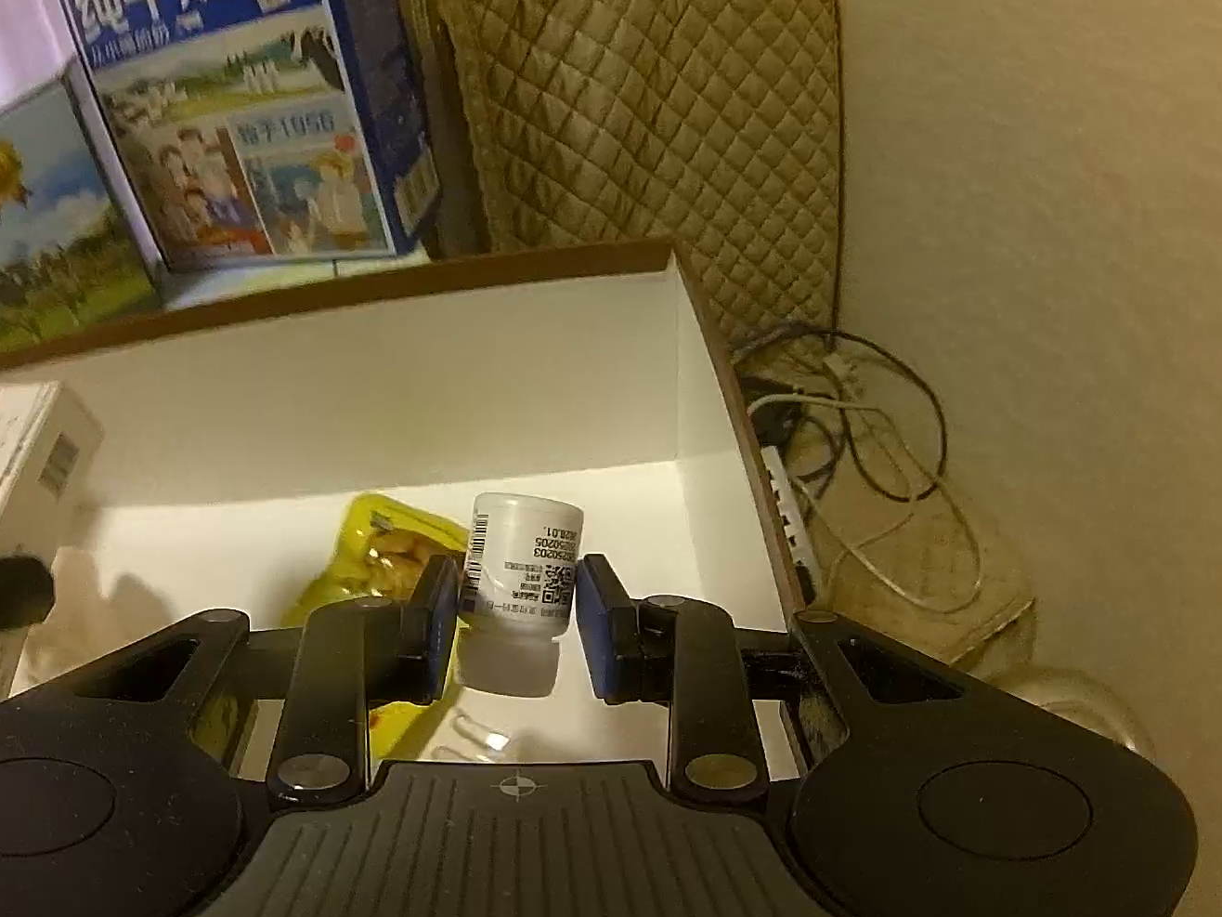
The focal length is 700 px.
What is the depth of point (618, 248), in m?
0.24
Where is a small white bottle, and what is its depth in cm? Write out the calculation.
Position in the image: (526, 540)
Opposite edges: (502, 693), (531, 496)
Apparent size = sqrt((531 - 502)**2 + (693 - 496)**2) = 199 px
True size ~ 4.1 cm
Distance from the camera = focal length * true size / apparent size = 700 * 4.1 / 199 = 14.4 cm
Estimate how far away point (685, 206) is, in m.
0.64
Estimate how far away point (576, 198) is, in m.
0.58
